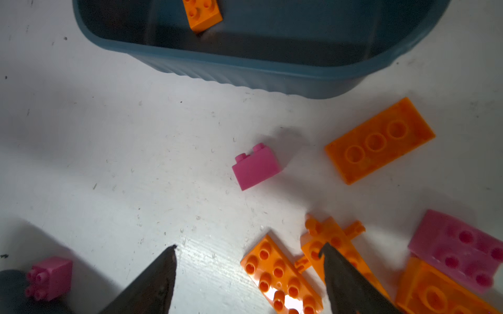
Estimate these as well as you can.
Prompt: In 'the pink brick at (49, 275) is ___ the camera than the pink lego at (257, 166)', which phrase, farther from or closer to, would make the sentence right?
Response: farther from

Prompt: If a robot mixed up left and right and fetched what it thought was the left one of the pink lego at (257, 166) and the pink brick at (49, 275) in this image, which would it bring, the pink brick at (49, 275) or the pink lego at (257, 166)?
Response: the pink lego

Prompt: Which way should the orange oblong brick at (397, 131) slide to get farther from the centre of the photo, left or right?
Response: right

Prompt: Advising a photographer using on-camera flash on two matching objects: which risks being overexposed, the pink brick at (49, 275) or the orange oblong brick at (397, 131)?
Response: the orange oblong brick

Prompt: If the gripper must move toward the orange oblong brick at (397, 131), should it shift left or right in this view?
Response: right

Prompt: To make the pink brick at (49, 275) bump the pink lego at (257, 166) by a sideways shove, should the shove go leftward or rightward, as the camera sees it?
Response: rightward

